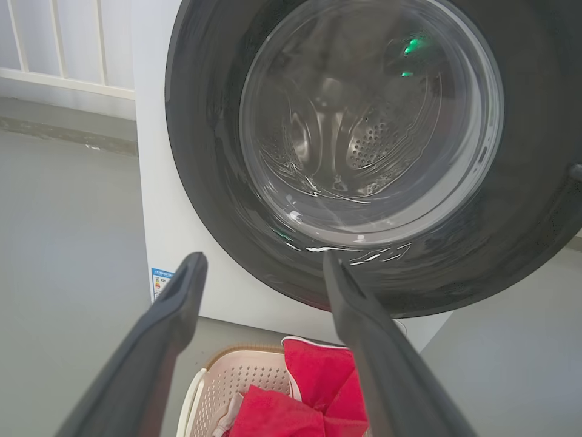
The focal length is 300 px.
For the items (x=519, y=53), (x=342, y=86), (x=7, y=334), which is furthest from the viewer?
(x=7, y=334)

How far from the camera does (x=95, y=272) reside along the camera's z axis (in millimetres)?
642

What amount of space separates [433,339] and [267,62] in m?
0.67

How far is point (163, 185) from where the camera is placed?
43.6cm

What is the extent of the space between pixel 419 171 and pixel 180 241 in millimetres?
390

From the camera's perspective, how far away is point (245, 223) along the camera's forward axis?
0.43 meters

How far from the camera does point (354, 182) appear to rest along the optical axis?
45.1cm

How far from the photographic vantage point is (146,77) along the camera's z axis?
352mm

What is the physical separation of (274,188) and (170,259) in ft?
0.78

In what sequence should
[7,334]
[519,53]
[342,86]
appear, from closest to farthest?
[519,53]
[342,86]
[7,334]

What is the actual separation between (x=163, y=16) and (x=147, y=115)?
12.3cm

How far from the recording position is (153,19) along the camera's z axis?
31.4 centimetres

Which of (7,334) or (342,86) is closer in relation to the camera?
(342,86)

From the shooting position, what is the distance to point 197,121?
0.36m

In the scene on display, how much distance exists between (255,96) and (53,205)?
2.551ft

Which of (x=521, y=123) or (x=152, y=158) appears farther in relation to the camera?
(x=152, y=158)

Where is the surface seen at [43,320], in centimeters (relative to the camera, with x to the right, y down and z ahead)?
(-47.6, 19.8, 52.0)

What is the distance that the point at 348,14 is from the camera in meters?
0.32

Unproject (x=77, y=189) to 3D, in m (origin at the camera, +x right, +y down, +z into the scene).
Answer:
(-0.680, -0.091, 0.874)

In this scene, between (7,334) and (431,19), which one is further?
(7,334)

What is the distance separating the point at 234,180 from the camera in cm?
41.1

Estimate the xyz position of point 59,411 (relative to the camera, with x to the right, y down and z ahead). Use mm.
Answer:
(-351, 295, 409)

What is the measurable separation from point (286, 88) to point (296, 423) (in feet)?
1.37
